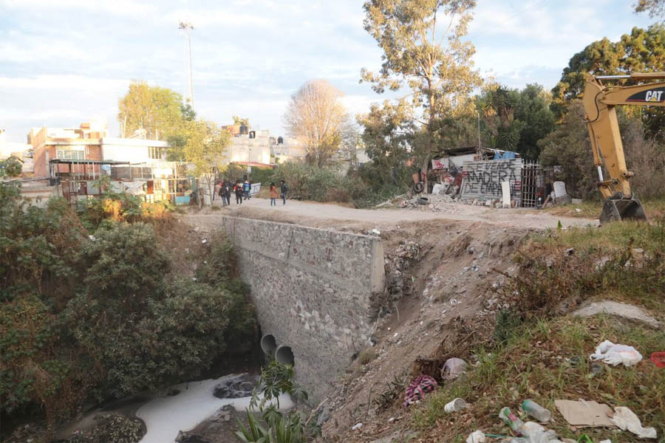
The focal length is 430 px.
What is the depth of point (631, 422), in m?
2.541
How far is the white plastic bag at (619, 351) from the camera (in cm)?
309.4
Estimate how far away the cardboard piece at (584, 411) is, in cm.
267.6
